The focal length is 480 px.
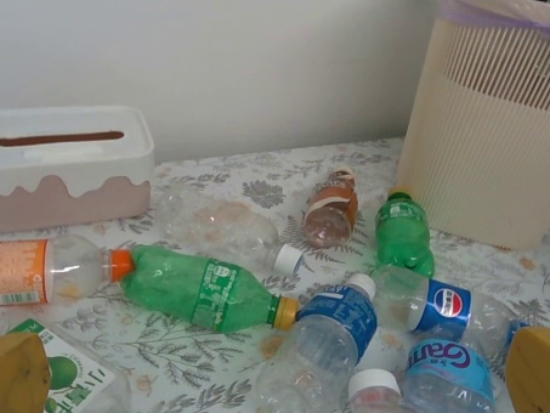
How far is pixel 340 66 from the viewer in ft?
2.52

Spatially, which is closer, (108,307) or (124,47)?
(108,307)

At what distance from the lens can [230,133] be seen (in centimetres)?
75.1

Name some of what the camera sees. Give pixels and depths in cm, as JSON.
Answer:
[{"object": "beige bin", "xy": [515, 128], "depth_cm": 52.4}]

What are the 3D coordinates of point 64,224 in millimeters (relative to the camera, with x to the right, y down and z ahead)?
(-233, 19, 526)

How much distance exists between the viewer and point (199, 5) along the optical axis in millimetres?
609

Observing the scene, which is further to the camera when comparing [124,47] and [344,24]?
[344,24]

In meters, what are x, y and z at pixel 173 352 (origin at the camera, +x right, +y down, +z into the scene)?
(-0.091, 0.129, 0.430)

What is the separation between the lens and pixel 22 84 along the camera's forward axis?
1.881ft

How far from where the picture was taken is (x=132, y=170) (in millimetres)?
518

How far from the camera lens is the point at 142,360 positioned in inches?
16.54

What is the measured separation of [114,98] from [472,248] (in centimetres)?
51.4

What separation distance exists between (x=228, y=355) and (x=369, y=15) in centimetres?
55.8

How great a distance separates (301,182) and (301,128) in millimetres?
161

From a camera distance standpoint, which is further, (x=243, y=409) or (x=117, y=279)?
(x=117, y=279)

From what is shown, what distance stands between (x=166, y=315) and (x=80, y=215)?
0.16 meters

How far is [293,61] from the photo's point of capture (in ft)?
2.37

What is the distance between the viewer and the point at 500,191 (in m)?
0.58
